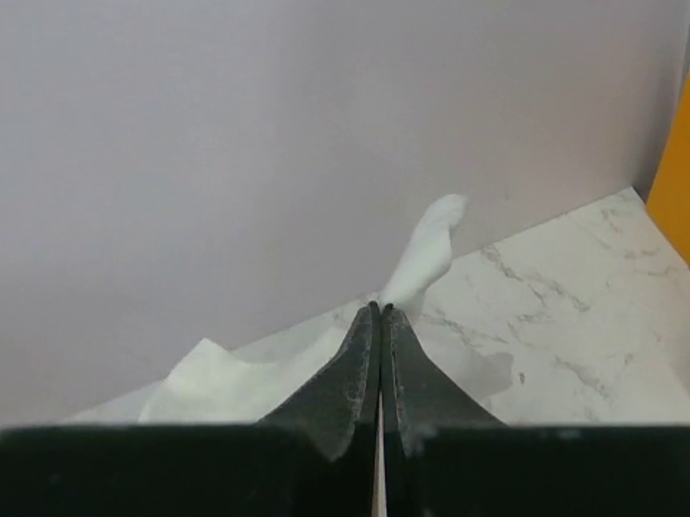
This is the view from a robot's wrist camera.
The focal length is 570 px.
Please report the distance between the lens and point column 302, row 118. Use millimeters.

497 mm

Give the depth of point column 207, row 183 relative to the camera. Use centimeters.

53.1 cm

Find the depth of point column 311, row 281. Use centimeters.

67.9 cm

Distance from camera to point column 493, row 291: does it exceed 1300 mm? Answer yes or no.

no

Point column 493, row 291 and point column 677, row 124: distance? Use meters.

0.268 m

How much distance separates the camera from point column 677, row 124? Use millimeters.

532 mm

